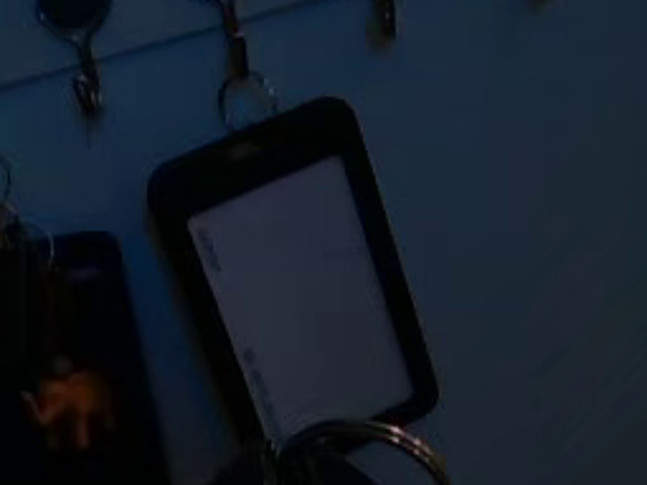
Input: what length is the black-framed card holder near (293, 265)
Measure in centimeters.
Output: I'd guess 8.0 centimeters.
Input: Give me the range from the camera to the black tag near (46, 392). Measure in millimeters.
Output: Its depth is about 274 millimeters.
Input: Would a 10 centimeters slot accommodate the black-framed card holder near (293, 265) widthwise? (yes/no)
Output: yes
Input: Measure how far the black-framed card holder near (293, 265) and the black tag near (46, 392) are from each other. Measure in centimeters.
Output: Around 7.3 centimeters, point to point.
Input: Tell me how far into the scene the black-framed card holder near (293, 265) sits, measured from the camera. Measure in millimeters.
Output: Close to 266 millimeters.
